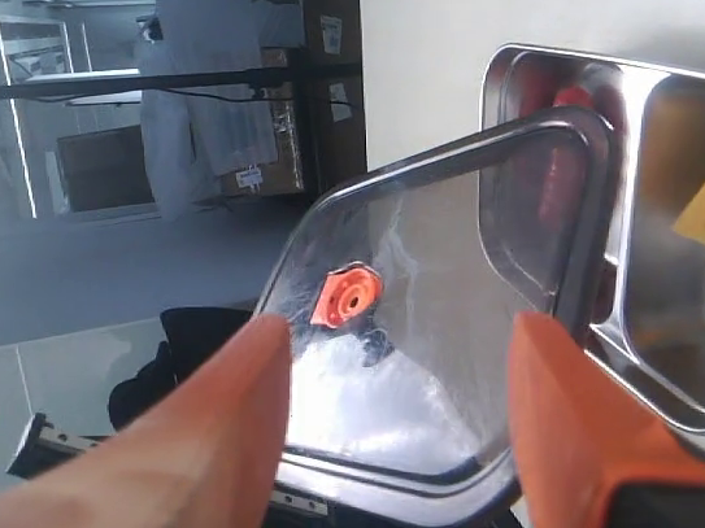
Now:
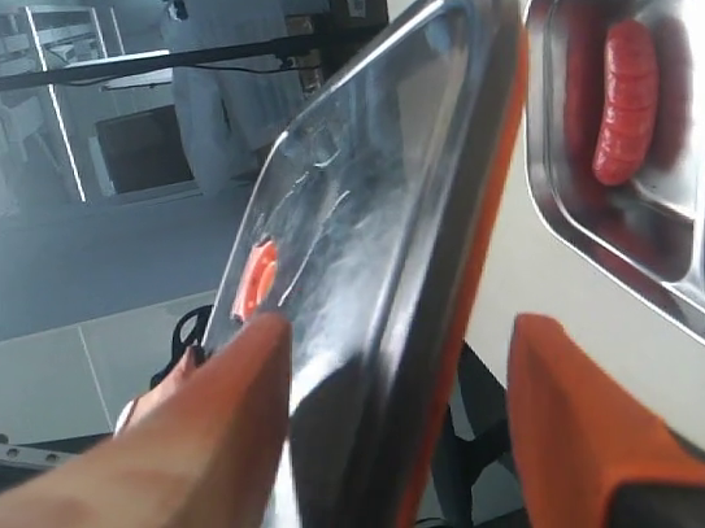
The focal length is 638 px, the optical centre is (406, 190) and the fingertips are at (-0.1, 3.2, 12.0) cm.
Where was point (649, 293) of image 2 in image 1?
[578, 334]
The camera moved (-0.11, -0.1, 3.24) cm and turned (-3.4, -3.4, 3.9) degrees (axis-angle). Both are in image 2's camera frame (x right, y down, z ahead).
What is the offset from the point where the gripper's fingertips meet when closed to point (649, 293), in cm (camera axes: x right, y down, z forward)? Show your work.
Match in image 1: (578, 334)
Lens distortion: small
Corrected for the turn = (578, 334) rotated by (3.4, 3.4, -3.9) degrees = (625, 284)
Shift in x = 625 − 649 = -24 px
Pixels from centre = 625 − 406 = 219 px
Depth = (focal length × move right − pixels from centre × move ahead) ÷ shift = (638 × (-0.11) − 219 × 3.24) ÷ (-24) = (-70.18 − 709.56) ÷ (-24) = -779.74 ÷ (-24) = 32.5 cm
Right of the camera = (x − centre x) × depth ÷ focal length = (649 − 406) × 32.5 ÷ 638 = 12.4 cm
Down from the camera = (y − centre y) × depth ÷ focal length = (293 − 190) × 32.5 ÷ 638 = 5.2 cm
Offset = (right, down, depth) − fingertips = (12.4, 5.2, 32.5) − (-0.1, 3.2, 12.0) = (12.5, 2.0, 20.5) cm
Between the fingers? no
